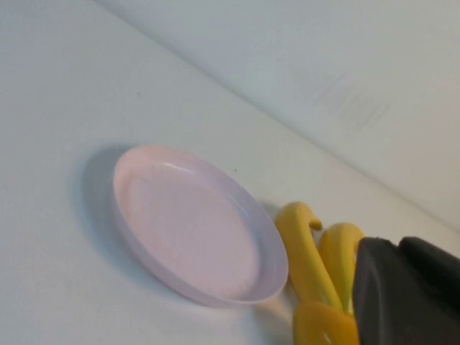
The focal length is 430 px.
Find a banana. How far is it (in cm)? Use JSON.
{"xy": [339, 241], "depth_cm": 45.7}
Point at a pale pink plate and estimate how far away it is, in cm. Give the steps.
Pixel: (189, 222)
Edge pixels: (122, 155), (265, 298)
Size in pixels = √((265 - 122)² + (298 - 155)²) = 202 px
True size ≈ 17.5 cm
Distance from the camera = focal length × true size / size in pixels = 430 × 17.5 / 202 = 37.3 cm
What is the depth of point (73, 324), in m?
0.26
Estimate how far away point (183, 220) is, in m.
0.39
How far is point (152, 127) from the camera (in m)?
0.49
